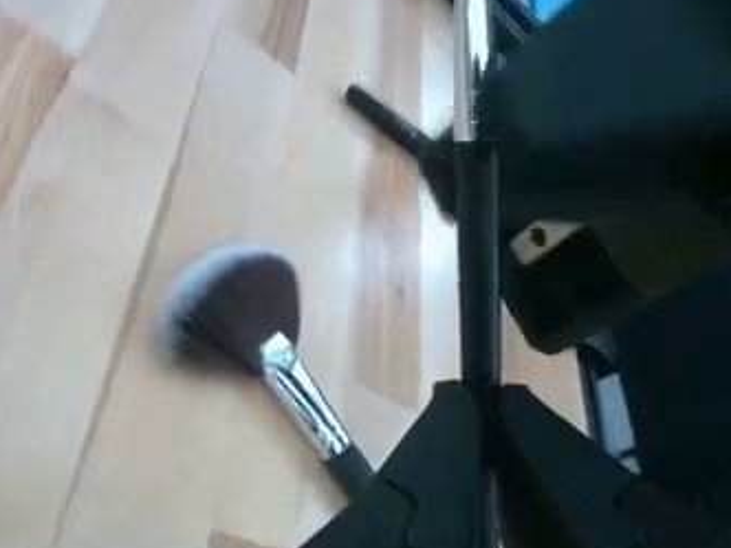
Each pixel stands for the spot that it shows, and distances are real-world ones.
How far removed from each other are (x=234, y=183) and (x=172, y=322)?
2.95 inches

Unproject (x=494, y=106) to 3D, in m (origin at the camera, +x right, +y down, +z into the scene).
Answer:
(0.020, -0.025, 0.107)

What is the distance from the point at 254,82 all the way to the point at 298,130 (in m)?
0.029

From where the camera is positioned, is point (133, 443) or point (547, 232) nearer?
point (547, 232)

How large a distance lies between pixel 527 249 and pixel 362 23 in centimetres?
31.1

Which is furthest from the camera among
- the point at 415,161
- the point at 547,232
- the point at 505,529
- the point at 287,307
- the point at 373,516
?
the point at 415,161

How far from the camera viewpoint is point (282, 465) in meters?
0.243

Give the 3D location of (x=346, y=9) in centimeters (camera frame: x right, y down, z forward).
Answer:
(-1.0, -15.5, 42.7)

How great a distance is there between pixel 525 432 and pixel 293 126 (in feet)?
0.889

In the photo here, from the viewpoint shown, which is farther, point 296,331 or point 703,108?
point 296,331

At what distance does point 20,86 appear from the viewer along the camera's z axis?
0.802 ft

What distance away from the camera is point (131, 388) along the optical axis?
0.719ft

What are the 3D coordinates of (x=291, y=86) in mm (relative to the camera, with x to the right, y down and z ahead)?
(-35, -90, 351)

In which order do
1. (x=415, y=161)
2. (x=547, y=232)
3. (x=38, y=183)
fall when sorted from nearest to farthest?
(x=547, y=232) → (x=38, y=183) → (x=415, y=161)

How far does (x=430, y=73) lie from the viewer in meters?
0.464

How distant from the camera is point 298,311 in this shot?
27.3 cm

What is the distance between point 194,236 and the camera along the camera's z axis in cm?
26.4

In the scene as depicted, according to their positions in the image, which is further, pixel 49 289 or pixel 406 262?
pixel 406 262

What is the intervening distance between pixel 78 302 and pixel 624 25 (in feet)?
0.579

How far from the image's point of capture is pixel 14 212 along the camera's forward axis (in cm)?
22.2

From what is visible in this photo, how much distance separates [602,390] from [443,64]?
240mm

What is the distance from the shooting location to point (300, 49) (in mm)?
372

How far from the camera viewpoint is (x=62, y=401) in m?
0.204
